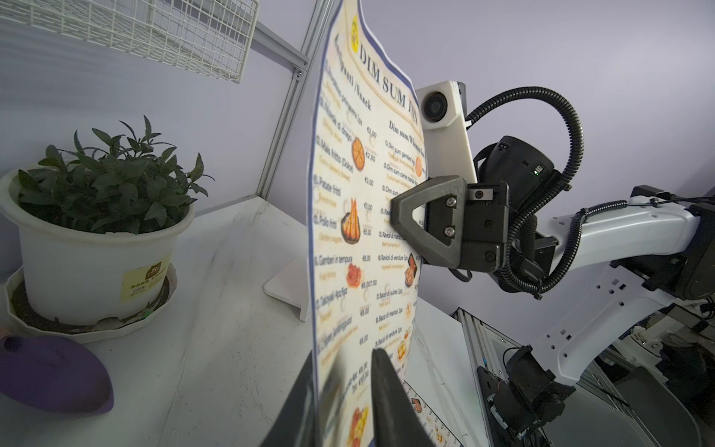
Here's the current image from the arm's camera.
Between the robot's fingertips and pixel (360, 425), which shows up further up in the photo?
In the photo, the robot's fingertips appear further up.
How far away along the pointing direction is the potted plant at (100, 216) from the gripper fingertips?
The along-axis distance from the fingertips to the potted plant at (100, 216) works out to 6.8in.
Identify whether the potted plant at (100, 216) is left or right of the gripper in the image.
Relative to my fingers, the potted plant at (100, 216) is on my left.
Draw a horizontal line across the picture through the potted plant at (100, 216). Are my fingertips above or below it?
In the picture, the fingertips are below the potted plant at (100, 216).
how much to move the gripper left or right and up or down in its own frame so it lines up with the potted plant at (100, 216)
To center the potted plant at (100, 216) on the tool axis, the gripper moves 10.3in left and 1.1in down.
